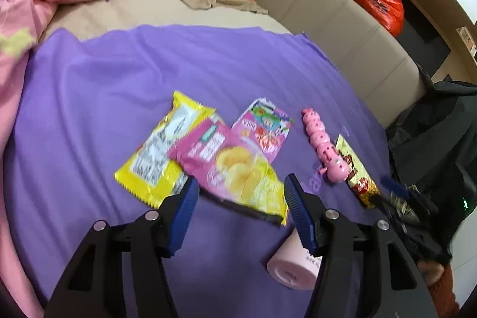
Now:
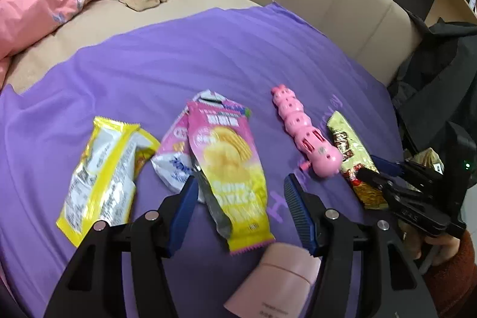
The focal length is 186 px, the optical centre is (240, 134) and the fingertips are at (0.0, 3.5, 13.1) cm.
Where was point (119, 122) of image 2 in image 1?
[196, 101]
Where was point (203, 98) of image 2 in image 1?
[261, 102]
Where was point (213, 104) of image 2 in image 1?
[268, 109]
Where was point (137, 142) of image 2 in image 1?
[212, 122]
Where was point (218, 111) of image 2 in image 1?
[271, 115]
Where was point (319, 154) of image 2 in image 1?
[334, 163]
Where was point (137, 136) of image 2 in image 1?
[212, 117]
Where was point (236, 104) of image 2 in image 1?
[283, 113]
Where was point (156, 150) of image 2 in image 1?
[227, 133]
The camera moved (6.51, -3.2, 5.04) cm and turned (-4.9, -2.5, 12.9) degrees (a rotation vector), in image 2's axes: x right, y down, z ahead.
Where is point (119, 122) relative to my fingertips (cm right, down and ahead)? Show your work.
Match in image 1: (196, 101)
Lens distortion: too large to triangulate
Depth by eye ≈ 15.2 cm
Right of the camera ≈ -11.6 cm
Down from the camera ≈ -1.2 cm
From the fingertips = (right, down, depth) - fingertips = (-11.6, -1.2, 15.2) - (0.0, 3.5, 13.1) = (-11.6, -4.7, 2.1) cm
Would the fingertips close on that exact spot? no
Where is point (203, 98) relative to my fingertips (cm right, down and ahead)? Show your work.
Match in image 1: (261, 102)
Lens distortion: small
Corrected for the turn = (261, 102) rotated by (4.9, 2.5, -12.9) degrees = (260, 80)
Shift in x = 260 - 203 = 57 px
Pixels from centre = 260 - 240 = 20 px
Depth = (focal length * move right - pixels from centre * move ahead) / shift = (186 * 6.51 - 20 * 5.04) / 57 = (1210.86 - 100.8) / 57 = 1110.06 / 57 = 19.5 cm
Right of the camera ≈ -4.0 cm
Down from the camera ≈ -3.9 cm
From the fingertips = (right, down, depth) - fingertips = (-4.0, -3.9, 19.5) - (0.0, 3.5, 13.1) = (-4.0, -7.4, 6.4) cm
Would the fingertips close on that exact spot? no
